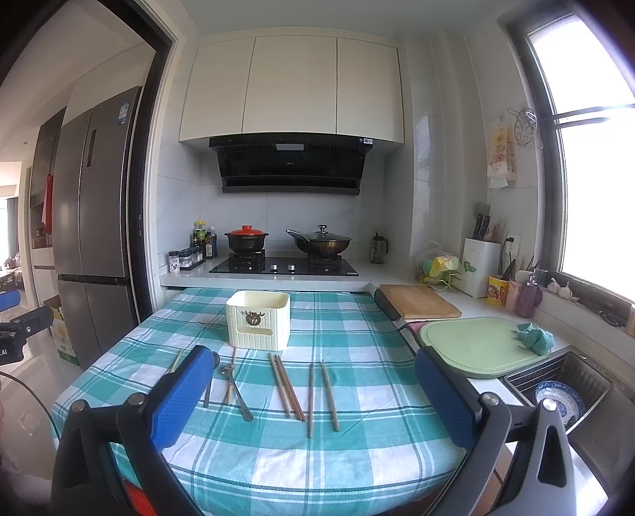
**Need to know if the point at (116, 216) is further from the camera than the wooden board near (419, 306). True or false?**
true

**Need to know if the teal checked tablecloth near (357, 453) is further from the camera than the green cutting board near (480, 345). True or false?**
false

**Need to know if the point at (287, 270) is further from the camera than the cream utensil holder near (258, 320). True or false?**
true

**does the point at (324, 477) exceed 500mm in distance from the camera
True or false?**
false

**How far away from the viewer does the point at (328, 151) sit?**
approx. 128.3cm

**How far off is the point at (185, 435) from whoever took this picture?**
approx. 30.7cm

